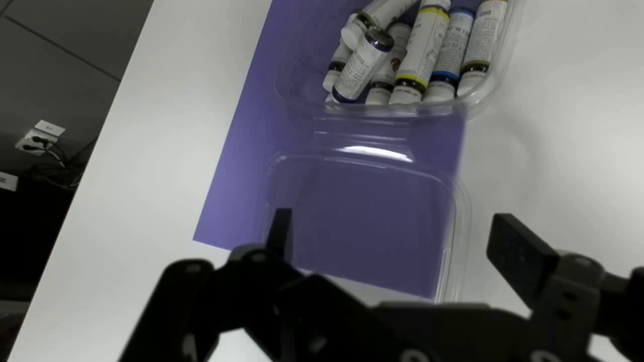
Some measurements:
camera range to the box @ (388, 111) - 29.0 cm.
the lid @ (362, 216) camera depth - 29.8 cm.
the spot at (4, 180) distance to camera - 172.2 cm.
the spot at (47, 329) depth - 50.4 cm.
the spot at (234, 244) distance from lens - 36.6 cm.
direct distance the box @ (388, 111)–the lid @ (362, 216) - 8.6 cm.
